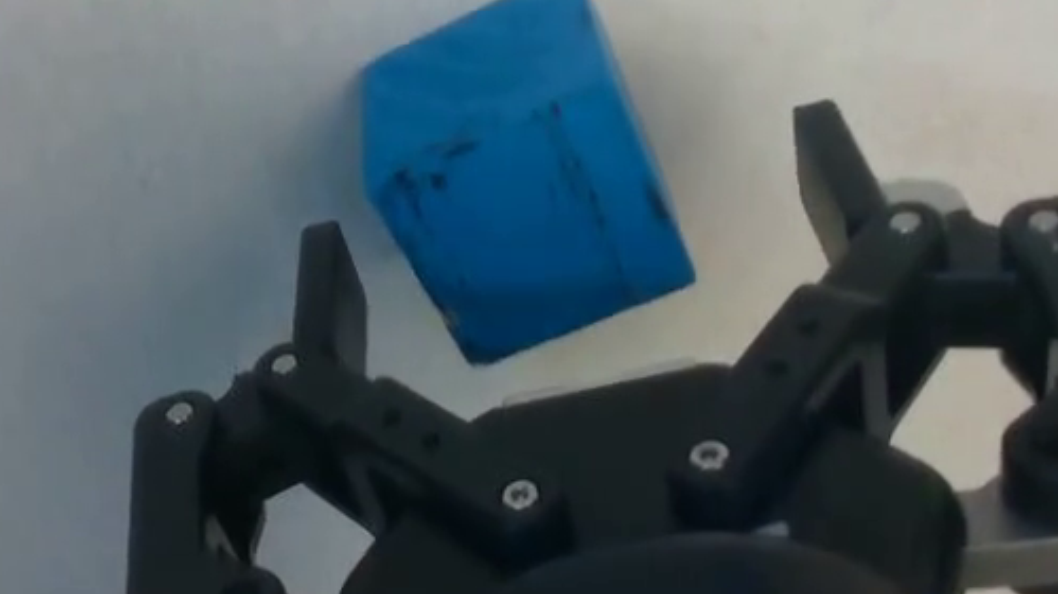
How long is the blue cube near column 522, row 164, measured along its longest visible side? Maybe 69 millimetres.
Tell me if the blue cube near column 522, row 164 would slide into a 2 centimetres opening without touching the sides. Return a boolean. False
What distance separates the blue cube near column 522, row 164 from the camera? The blue cube near column 522, row 164 sits about 232 millimetres away.
